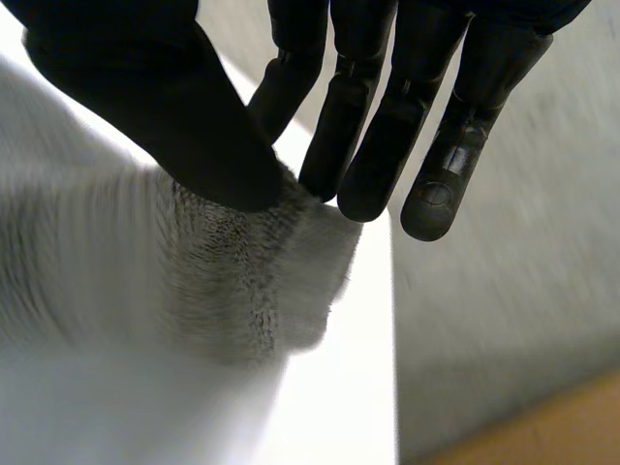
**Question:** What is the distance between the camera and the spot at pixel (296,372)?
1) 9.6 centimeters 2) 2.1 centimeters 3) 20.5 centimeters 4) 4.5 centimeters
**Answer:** 3

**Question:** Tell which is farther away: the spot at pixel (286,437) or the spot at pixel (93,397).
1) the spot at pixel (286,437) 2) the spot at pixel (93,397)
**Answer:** 1

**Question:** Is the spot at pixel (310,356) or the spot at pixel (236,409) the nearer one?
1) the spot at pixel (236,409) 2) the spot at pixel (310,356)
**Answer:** 1

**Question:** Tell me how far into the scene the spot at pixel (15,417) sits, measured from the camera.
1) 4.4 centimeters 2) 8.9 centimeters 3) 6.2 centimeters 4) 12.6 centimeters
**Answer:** 4

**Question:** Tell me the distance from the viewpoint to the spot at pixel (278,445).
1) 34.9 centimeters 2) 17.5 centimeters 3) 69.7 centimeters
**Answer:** 2

